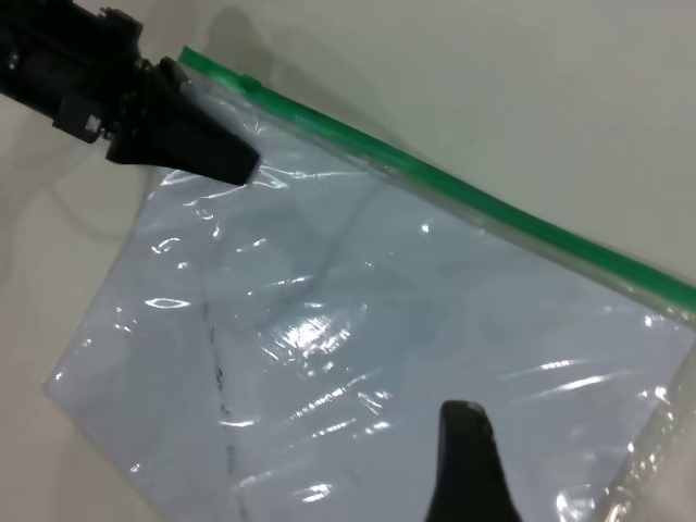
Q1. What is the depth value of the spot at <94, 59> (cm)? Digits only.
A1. 30.2

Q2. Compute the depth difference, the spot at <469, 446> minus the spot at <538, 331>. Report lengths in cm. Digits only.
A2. -20.4

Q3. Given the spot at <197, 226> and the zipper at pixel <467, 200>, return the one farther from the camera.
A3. spot at <197, 226>

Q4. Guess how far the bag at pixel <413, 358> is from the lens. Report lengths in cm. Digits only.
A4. 32.9

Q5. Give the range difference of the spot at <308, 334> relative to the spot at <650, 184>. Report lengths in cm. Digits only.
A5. 5.0

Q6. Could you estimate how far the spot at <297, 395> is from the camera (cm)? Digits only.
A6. 35.0

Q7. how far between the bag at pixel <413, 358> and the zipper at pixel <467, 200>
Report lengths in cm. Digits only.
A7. 8.6

